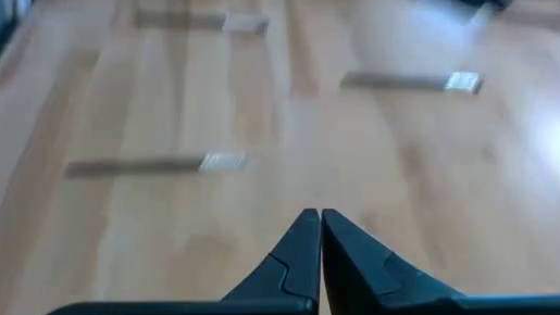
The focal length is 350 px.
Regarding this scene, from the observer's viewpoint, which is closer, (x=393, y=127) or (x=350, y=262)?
(x=350, y=262)

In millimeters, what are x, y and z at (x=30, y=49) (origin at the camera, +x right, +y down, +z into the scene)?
(-260, -113, 380)

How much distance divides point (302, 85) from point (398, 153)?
0.380 feet

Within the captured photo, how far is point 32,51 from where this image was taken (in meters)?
0.377

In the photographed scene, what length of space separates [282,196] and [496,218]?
161 millimetres

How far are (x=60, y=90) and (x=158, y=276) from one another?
0.718 feet

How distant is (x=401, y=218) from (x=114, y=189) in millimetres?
214

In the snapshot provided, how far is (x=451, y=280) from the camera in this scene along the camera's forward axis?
225 millimetres

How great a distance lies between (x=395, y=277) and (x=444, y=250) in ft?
0.664

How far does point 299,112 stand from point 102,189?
0.173m

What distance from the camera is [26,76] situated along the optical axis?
13.81 inches

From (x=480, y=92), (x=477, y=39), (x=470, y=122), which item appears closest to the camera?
(x=470, y=122)

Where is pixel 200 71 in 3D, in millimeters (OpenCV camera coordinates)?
(-79, -87, 361)

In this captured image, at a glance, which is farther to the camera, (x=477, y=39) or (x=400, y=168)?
(x=477, y=39)

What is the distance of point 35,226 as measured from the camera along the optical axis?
9.74 inches

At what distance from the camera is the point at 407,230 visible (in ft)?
0.816

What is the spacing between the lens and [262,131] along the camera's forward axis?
308 mm

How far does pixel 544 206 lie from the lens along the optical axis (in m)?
0.262

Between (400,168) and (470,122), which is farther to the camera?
(470,122)

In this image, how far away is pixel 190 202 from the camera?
0.261m

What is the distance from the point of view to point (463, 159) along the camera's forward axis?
0.292 metres

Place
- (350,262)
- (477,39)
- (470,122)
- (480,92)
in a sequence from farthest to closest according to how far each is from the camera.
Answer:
1. (477,39)
2. (480,92)
3. (470,122)
4. (350,262)

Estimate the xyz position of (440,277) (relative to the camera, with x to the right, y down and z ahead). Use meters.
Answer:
(0.106, 0.079, 0.226)
